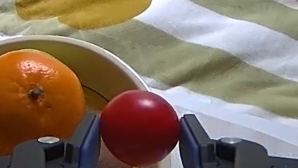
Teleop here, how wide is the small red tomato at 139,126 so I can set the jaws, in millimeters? approx. 31 mm
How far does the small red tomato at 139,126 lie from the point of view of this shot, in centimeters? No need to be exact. approx. 14 cm
